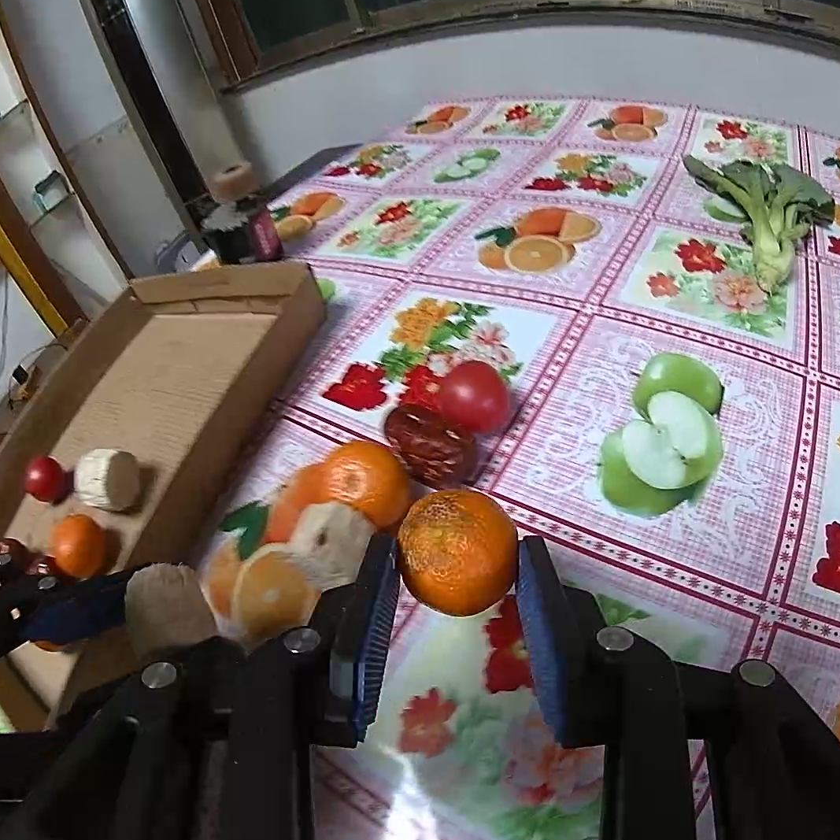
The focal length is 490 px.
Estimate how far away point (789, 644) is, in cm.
12.5
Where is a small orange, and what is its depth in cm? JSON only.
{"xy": [298, 487], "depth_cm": 21.8}
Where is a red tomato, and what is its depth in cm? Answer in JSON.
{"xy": [473, 395], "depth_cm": 19.8}
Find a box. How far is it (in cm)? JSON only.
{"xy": [180, 367], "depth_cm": 29.8}
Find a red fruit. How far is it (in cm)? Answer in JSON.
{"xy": [45, 477], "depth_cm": 22.6}
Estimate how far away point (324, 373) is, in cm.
26.7
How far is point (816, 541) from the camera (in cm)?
14.3
